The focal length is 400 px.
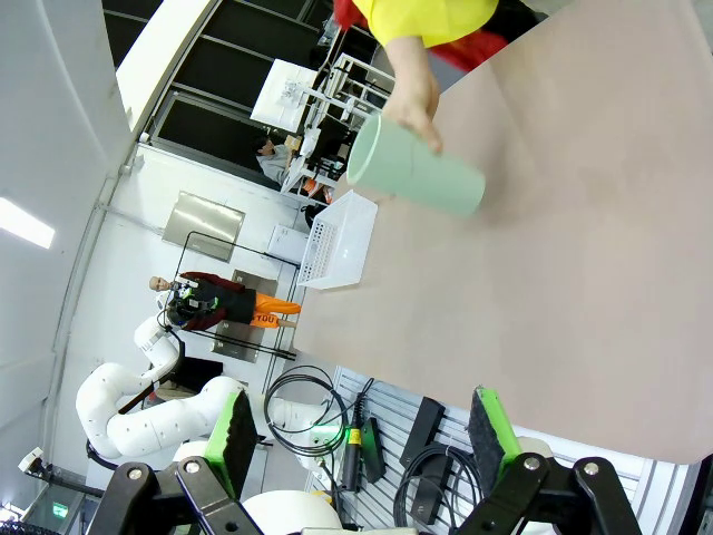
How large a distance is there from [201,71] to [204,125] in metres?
0.719

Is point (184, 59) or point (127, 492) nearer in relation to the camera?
point (127, 492)

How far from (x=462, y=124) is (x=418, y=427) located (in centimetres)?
57.5

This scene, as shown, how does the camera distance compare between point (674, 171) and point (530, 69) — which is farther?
point (530, 69)

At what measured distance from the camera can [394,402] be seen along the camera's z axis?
873 mm

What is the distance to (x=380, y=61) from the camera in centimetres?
438.7

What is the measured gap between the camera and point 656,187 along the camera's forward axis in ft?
0.963

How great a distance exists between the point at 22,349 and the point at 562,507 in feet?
11.991

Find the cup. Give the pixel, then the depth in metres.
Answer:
(429, 180), 0.494 metres

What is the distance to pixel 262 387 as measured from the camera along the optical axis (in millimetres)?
4282

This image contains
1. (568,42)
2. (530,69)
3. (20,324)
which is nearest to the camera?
(568,42)

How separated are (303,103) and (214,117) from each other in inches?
67.70

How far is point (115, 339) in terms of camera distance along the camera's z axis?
369.2 cm

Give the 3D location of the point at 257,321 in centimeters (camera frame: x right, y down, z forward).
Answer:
(-95.9, 37.3, 375.6)

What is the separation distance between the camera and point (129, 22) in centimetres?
356.1

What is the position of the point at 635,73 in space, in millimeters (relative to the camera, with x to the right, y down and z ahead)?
(309, -233, 330)

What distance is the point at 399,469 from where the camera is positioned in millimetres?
778

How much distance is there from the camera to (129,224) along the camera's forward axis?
12.549ft
